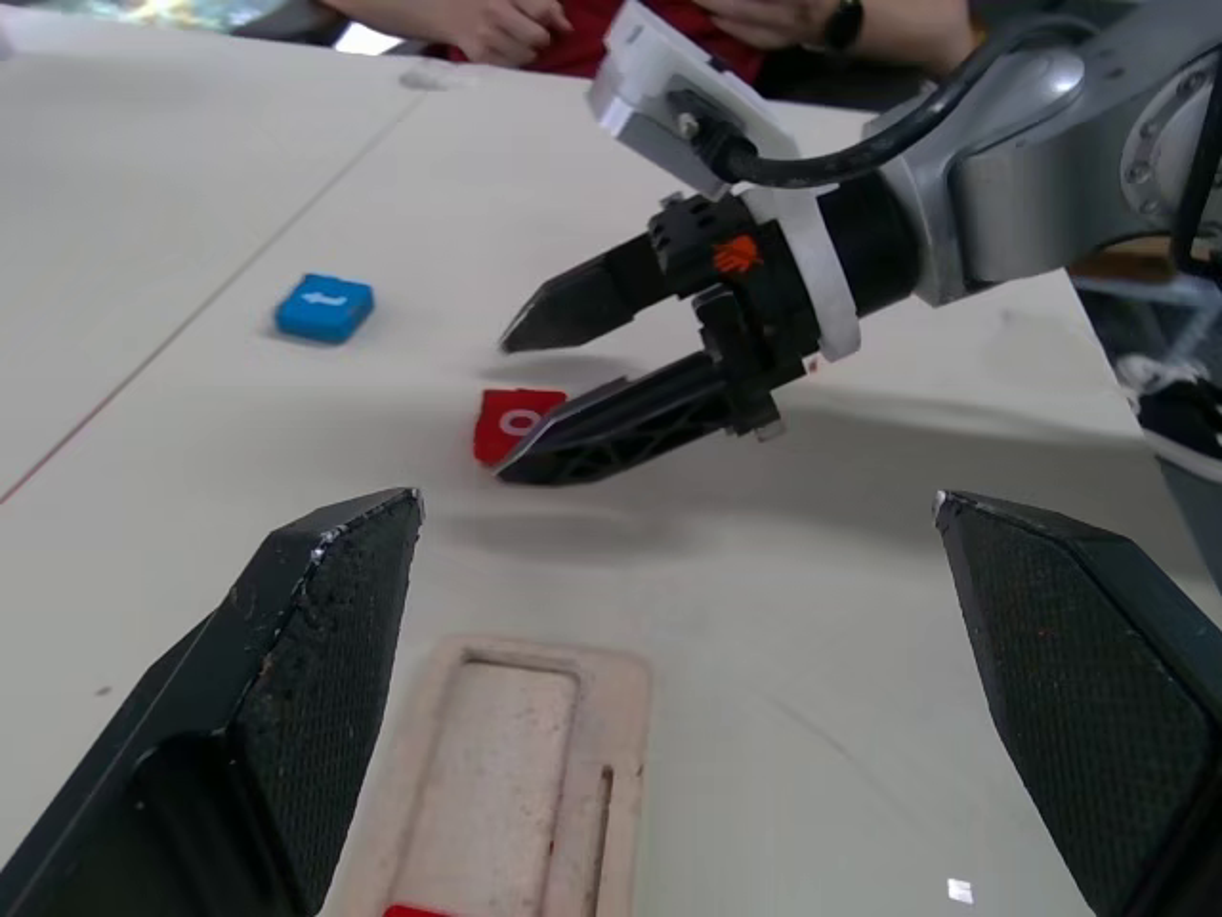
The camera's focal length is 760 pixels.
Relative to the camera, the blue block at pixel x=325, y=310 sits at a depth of thirty centimetres.
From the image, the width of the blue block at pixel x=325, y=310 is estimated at three centimetres.
